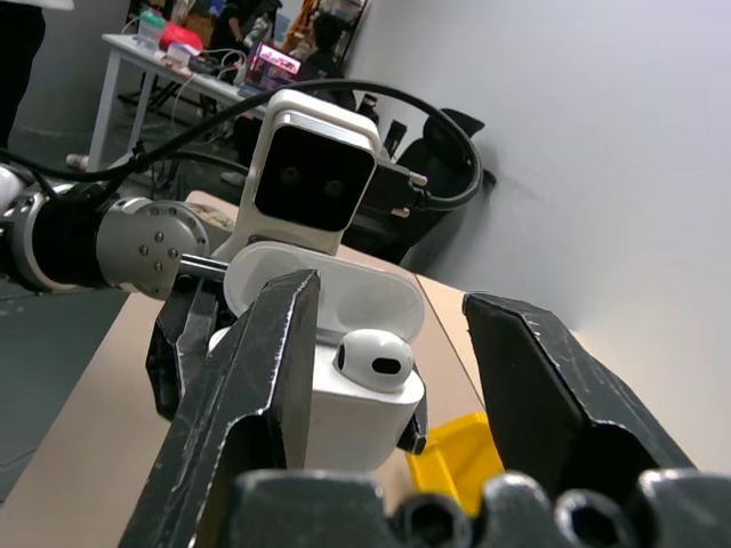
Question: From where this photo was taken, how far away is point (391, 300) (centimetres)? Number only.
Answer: 13.1

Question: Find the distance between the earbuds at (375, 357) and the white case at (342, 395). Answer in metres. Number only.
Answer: 0.012

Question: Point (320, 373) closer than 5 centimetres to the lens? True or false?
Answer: false

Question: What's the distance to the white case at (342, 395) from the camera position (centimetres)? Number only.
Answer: 11.1

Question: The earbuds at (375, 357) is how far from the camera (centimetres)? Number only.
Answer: 11.4

